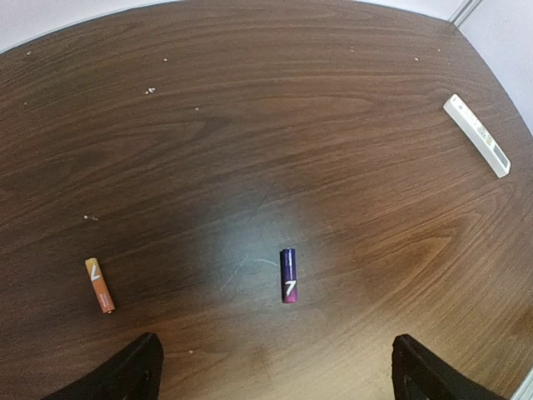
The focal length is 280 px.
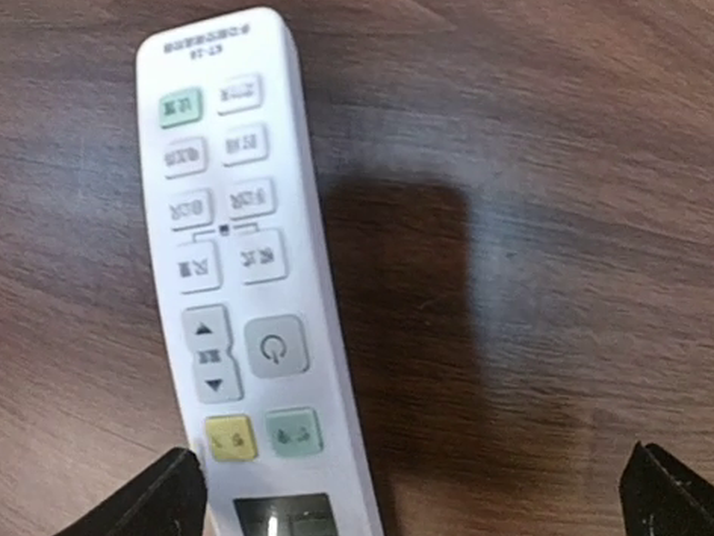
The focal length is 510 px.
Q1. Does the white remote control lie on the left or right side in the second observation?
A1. Left

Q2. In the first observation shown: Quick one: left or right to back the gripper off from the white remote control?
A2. Left

